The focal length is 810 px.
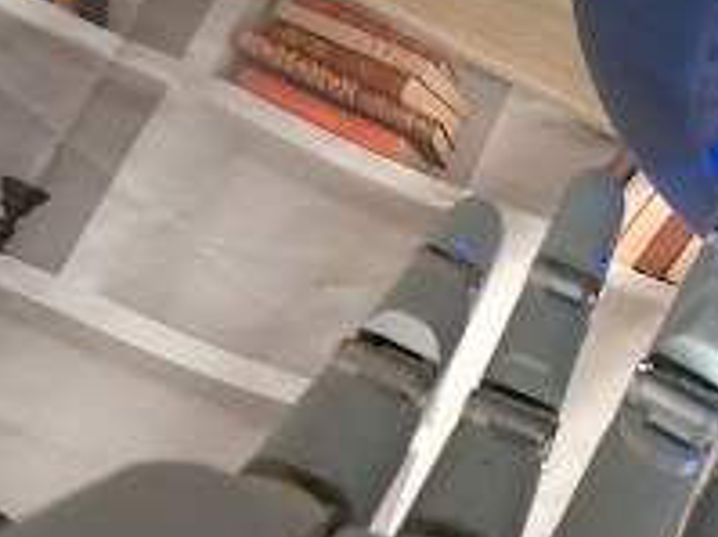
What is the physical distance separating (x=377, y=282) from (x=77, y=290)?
0.546ft

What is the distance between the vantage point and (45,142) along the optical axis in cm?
59.4

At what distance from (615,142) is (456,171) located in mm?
115

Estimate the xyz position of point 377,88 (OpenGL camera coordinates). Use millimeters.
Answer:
(20, 111, -594)

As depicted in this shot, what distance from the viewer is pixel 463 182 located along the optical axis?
568mm

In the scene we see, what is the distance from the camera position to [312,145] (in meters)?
0.584

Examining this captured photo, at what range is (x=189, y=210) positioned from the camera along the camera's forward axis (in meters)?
0.571

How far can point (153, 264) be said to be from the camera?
56.0 centimetres

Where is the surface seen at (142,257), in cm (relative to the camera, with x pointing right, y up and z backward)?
(-11.7, 0.2, -56.2)

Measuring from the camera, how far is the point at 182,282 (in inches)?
21.86

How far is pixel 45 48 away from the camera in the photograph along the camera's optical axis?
0.617 meters

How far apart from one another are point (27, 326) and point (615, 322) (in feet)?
1.138

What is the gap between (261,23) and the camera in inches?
24.14

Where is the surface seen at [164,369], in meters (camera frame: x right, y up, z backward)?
(-0.104, -0.058, -0.537)

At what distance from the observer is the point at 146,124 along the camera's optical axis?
593 millimetres
